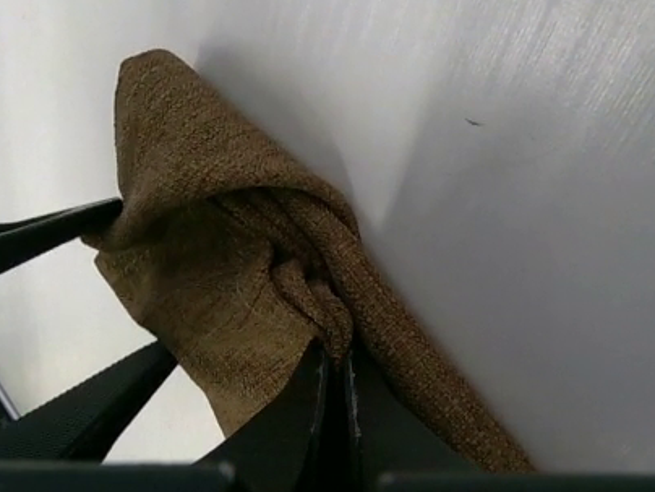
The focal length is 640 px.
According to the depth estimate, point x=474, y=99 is 4 in from the camera.
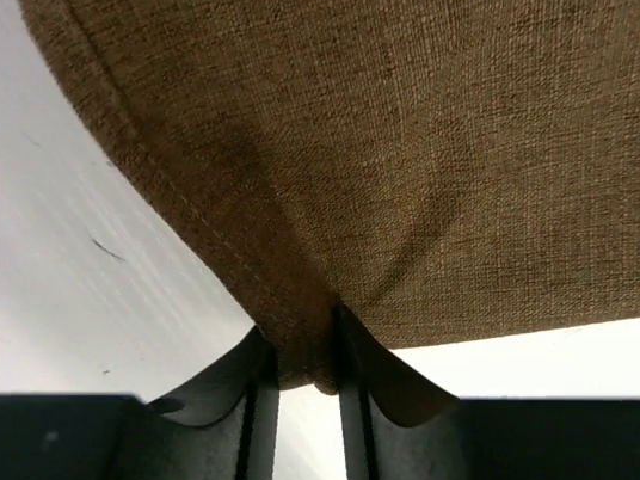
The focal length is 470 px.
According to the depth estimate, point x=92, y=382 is 7 in from the camera.
